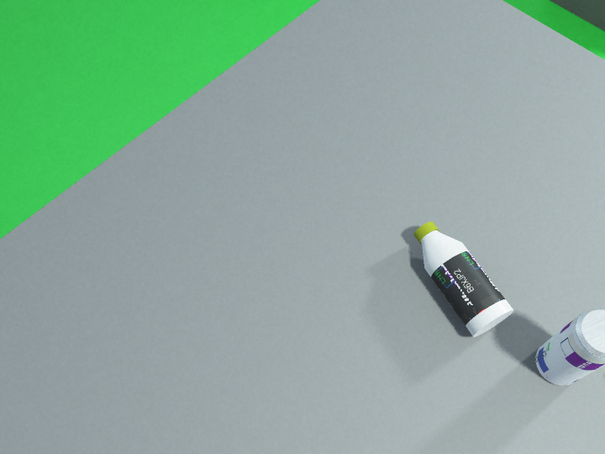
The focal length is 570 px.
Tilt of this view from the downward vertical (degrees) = 27
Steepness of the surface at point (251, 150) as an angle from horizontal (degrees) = 0
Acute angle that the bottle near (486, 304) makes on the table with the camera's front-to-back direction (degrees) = 25
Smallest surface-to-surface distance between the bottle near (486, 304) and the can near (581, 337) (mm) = 49
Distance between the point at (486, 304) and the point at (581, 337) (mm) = 118
